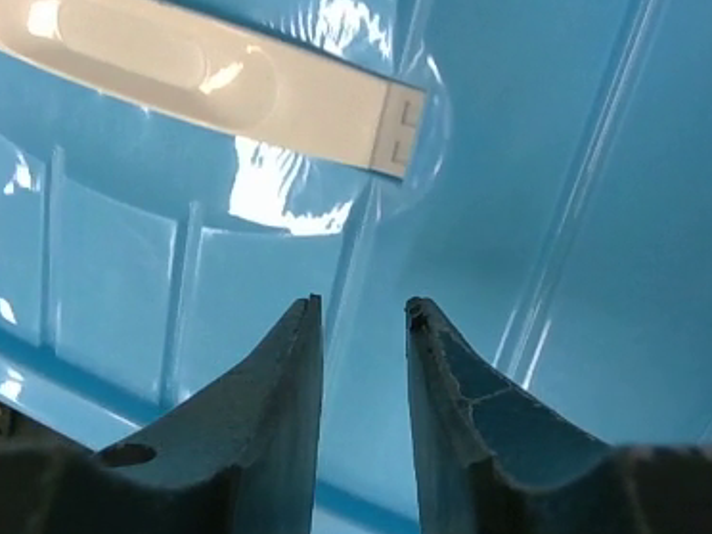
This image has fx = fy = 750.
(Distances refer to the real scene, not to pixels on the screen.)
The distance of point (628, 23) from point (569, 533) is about 11.2 cm.
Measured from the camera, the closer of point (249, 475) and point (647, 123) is point (249, 475).
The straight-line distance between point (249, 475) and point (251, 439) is 1.5 cm.
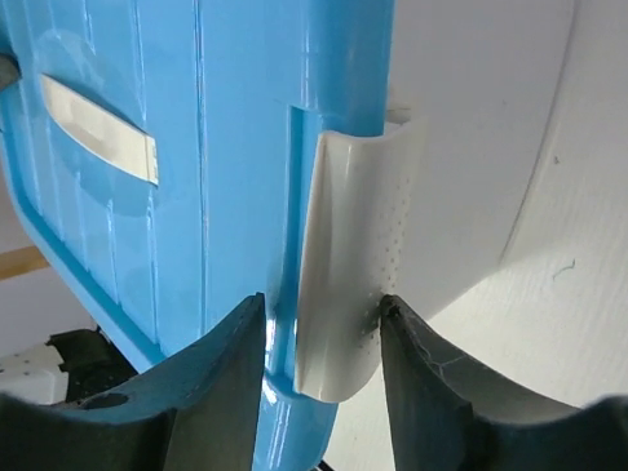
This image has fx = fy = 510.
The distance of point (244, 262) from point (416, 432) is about 9.0 cm.
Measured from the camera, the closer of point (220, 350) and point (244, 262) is point (220, 350).
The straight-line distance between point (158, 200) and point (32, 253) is 69.5 cm.
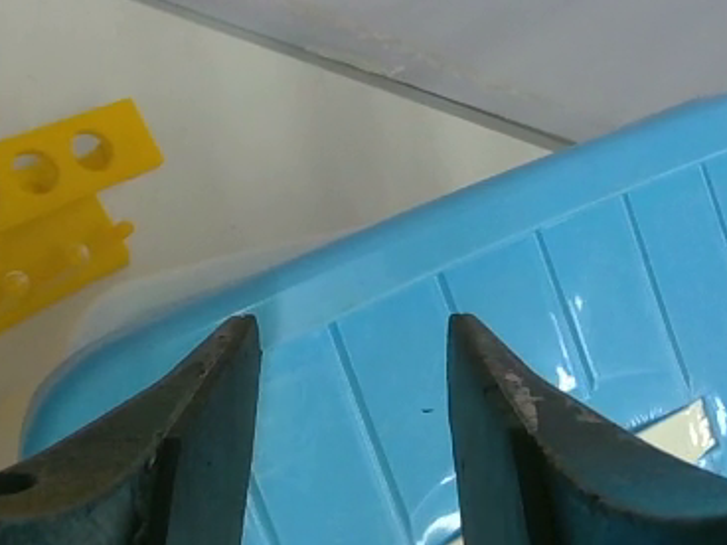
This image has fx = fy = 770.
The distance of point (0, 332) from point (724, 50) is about 68.9 cm.
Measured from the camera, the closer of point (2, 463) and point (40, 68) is point (2, 463).
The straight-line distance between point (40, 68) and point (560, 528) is 47.5 cm.
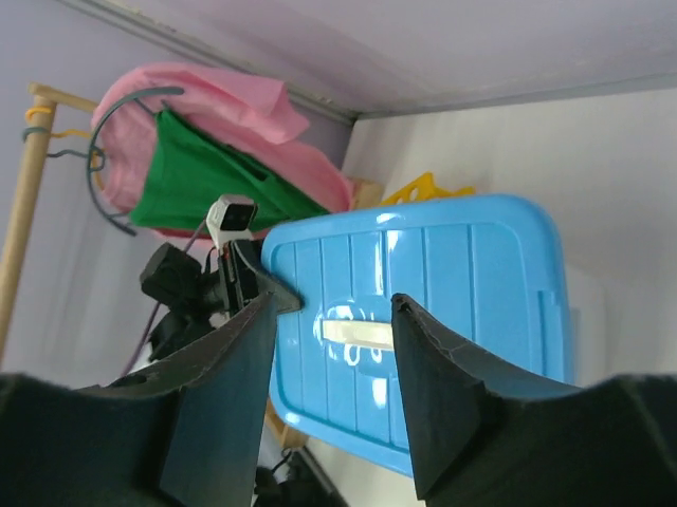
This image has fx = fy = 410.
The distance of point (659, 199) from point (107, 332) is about 93.9 cm.
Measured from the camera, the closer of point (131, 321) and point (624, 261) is point (624, 261).
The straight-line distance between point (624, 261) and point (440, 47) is 34.5 cm.
